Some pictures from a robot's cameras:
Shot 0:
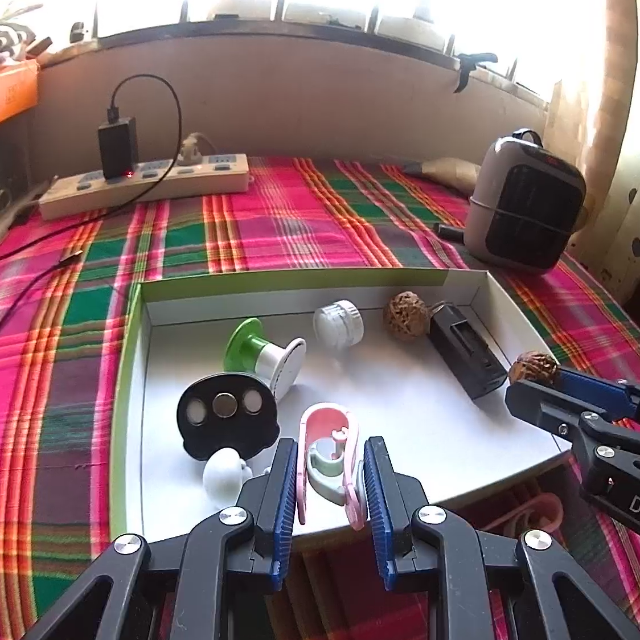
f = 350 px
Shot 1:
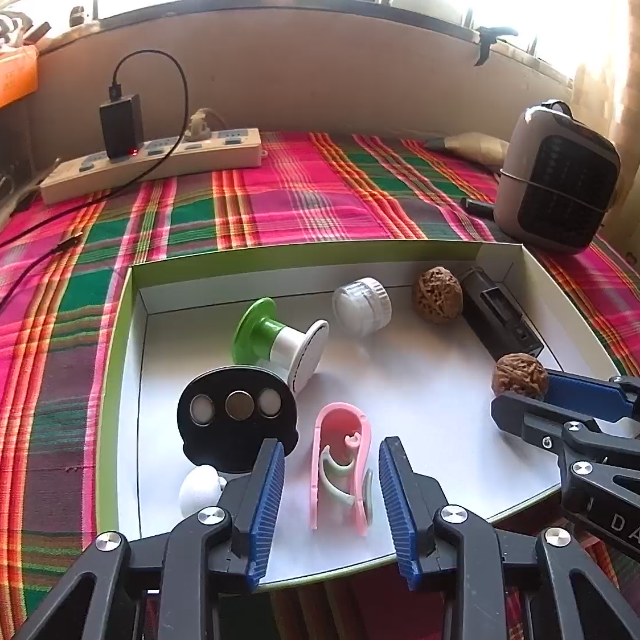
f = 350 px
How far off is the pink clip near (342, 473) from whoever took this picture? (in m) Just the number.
0.122

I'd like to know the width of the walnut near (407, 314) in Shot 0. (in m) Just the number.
0.031

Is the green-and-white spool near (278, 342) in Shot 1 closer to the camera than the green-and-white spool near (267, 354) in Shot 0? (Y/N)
Y

